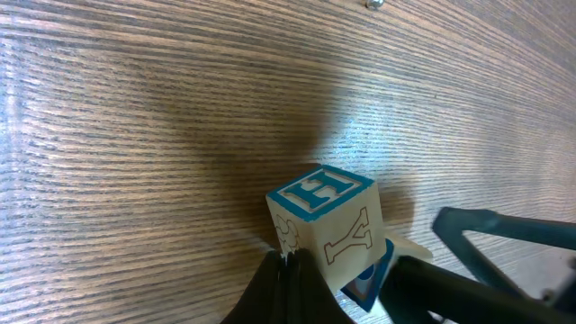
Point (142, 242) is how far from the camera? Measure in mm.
Roughly 91 mm from the viewpoint.
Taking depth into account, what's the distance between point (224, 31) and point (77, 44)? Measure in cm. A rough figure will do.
The distance is about 4 cm.
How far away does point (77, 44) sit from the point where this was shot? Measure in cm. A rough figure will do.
About 7 cm.
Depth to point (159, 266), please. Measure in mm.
95 mm from the camera.
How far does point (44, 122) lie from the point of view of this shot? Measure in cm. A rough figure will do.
Maybe 7 cm.
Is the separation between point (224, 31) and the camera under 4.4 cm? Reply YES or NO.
NO
